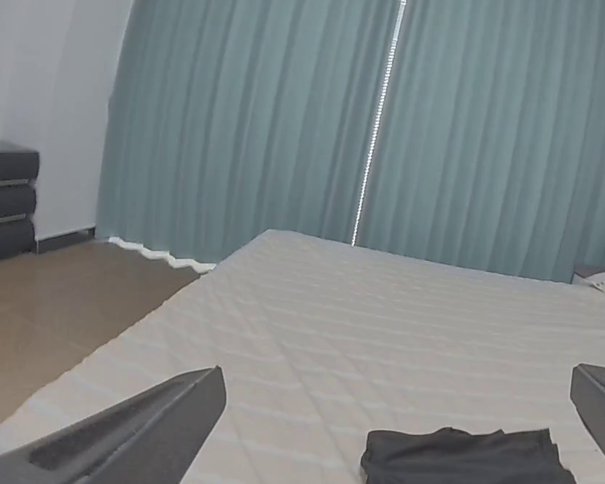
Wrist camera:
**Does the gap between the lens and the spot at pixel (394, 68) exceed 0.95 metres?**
yep

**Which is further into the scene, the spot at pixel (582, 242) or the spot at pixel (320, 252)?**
the spot at pixel (582, 242)

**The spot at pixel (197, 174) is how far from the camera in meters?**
2.20 metres.

